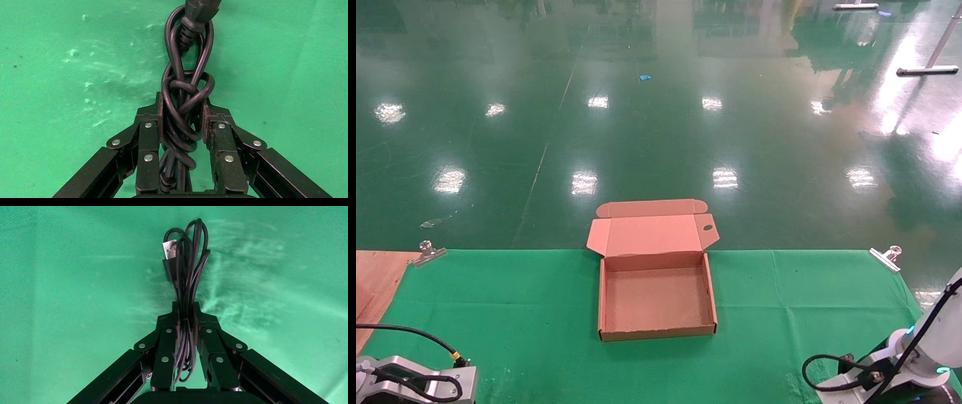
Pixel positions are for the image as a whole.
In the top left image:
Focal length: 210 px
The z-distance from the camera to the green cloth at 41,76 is 170 mm.
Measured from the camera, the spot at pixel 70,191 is 82 mm away.
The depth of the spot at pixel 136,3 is 165 mm.
